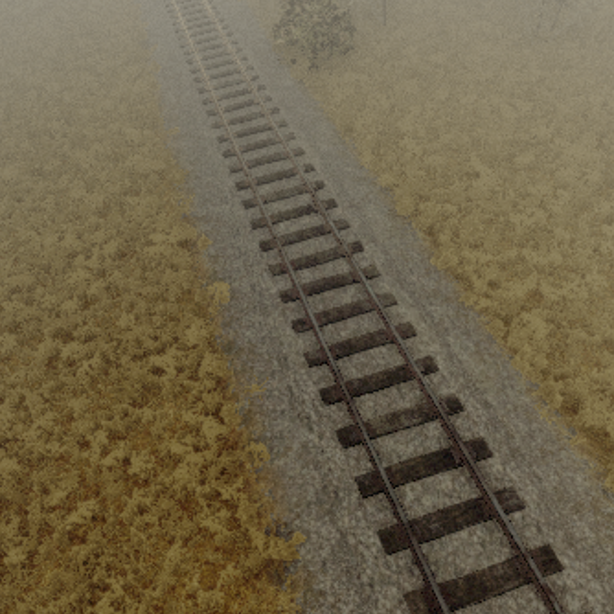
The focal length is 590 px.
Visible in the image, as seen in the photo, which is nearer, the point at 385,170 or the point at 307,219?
the point at 307,219

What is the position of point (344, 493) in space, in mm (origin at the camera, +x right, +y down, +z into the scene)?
(602, 3267, 11205)

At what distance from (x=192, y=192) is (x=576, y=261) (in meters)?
10.9

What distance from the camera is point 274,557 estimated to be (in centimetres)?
1057

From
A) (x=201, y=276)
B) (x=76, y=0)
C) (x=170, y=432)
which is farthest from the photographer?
(x=76, y=0)

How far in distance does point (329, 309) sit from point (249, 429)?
11.1 feet

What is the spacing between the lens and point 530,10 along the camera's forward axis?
82.4ft

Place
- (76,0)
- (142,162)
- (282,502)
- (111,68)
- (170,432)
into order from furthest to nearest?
(76,0)
(111,68)
(142,162)
(170,432)
(282,502)

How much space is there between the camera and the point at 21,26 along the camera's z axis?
99.0ft

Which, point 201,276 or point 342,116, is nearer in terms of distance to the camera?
point 201,276

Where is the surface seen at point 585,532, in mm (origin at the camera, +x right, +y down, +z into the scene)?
(4472, 3581, 10720)

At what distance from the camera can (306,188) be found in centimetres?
1720

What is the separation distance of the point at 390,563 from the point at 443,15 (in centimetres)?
2371

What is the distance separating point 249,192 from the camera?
1744 cm

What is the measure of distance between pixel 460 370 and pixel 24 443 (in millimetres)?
9576

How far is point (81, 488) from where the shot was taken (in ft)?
40.3

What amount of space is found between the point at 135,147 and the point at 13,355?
9502mm

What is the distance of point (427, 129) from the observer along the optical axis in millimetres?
19308

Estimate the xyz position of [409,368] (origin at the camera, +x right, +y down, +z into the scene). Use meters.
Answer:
(2.05, 1.19, 12.78)

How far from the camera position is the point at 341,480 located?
1137cm

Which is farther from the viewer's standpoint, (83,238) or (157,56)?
(157,56)

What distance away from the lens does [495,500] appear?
10.7 metres

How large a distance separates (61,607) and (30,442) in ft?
11.9
